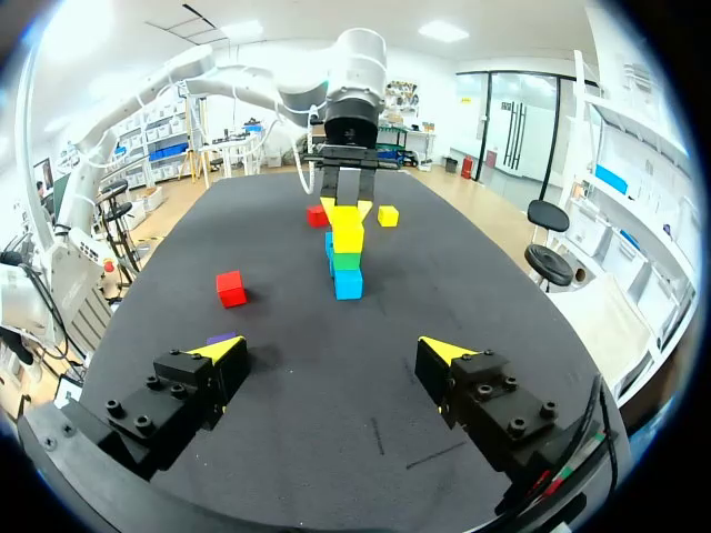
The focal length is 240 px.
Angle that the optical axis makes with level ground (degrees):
38°
